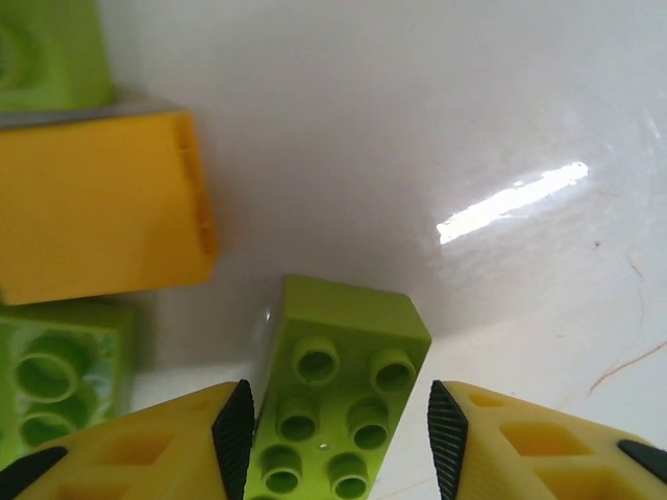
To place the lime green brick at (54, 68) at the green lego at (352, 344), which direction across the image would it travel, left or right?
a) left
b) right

b)

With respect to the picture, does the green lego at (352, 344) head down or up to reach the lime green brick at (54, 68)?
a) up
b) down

a)

